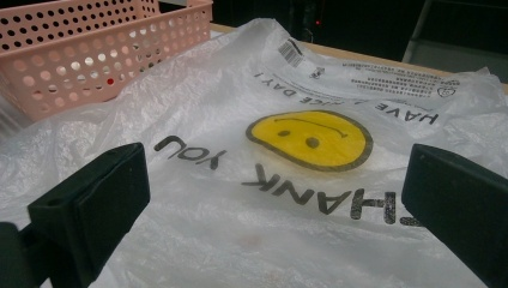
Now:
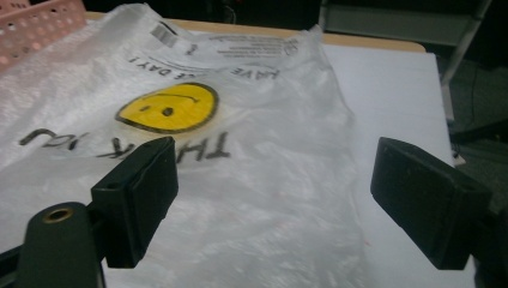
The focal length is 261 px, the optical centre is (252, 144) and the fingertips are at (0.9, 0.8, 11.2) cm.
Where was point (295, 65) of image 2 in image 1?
[459, 111]
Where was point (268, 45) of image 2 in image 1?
[418, 82]
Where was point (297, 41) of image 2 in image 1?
[459, 83]
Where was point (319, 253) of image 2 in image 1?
out of view
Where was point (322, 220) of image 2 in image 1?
out of view
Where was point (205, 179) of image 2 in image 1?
[367, 244]
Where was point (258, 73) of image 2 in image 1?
[408, 114]
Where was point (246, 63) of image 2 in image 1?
[387, 98]
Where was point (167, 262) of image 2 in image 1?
out of view
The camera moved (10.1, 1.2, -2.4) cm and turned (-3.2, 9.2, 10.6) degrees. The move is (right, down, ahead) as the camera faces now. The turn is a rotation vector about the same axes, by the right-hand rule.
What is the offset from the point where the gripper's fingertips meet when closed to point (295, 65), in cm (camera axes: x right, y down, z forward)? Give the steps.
In image 1: (459, 111)
Lens distortion: small
With the camera's turn undone = (459, 111) rotated by (3.2, -9.2, -10.6) degrees = (390, 70)
Shift in x = 390 - 295 = 95 px
Pixels from centre = 390 - 252 = 138 px
Depth = (focal length * move right - pixels from centre * move ahead) / shift = (261 * 10.1 - 138 * (-2.4)) / 95 = (2636.1 - (-331.2)) / 95 = 2967.3 / 95 = 31.2 cm
Right of the camera = (x - centre x) * depth / focal length = (295 - 252) * 31.2 / 261 = 5.1 cm
Down from the camera = (y - centre y) * depth / focal length = (65 - 144) * 31.2 / 261 = -9.4 cm
Offset = (right, down, depth) - fingertips = (5.1, -9.4, 31.2) - (0.9, 0.8, 11.2) = (4.2, -10.2, 20.0) cm
Between the fingers? no
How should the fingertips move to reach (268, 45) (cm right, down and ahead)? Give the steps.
In image 1: (418, 82)
Lens distortion: small
With the camera's turn undone = (418, 82) rotated by (3.2, -9.2, -10.6) degrees = (352, 48)
Shift in x = 352 - 268 = 84 px
Pixels from centre = 352 - 252 = 100 px
Depth = (focal length * move right - pixels from centre * move ahead) / shift = (261 * 10.1 - 100 * (-2.4)) / 84 = (2636.1 - (-240)) / 84 = 2876.1 / 84 = 34.2 cm
Right of the camera: about 2.1 cm
Down from the camera: about -13.2 cm
Offset = (right, down, depth) - fingertips = (2.1, -13.2, 34.2) - (0.9, 0.8, 11.2) = (1.2, -14.0, 23.0) cm
Between the fingers? no
